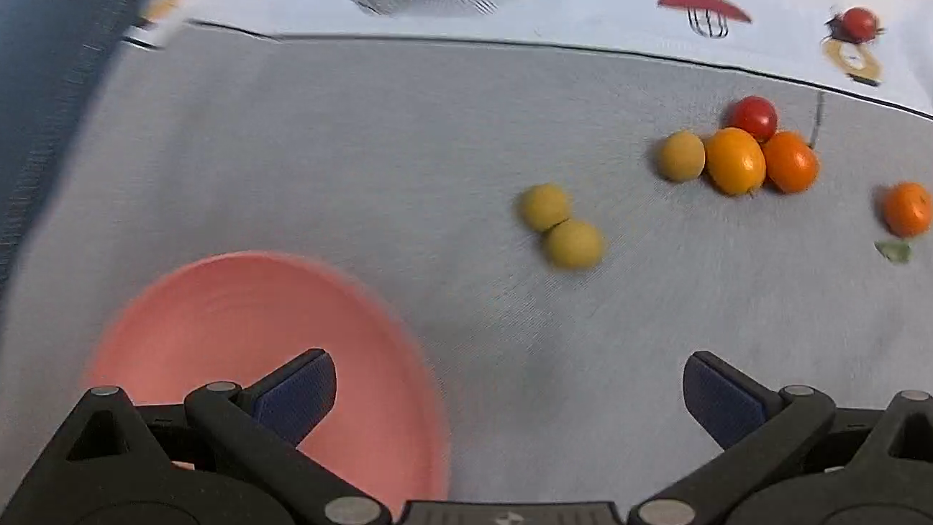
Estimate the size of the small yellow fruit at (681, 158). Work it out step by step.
Real size ~ 2.7 cm
Opposite edges: (674, 134), (688, 179)
Size in pixels = sqrt((688 - 674)**2 + (179 - 134)**2) = 47 px
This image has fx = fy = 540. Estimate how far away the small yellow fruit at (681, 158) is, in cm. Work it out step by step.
Depth = focal length * real size / size in pixels = 540 * 2.7 / 47 = 31.0 cm
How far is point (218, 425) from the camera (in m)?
0.076
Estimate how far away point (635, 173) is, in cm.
30.5
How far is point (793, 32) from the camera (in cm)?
36.9
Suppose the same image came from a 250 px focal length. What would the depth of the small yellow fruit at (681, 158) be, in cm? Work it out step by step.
Depth = focal length * real size / size in pixels = 250 * 2.7 / 47 = 14.4 cm
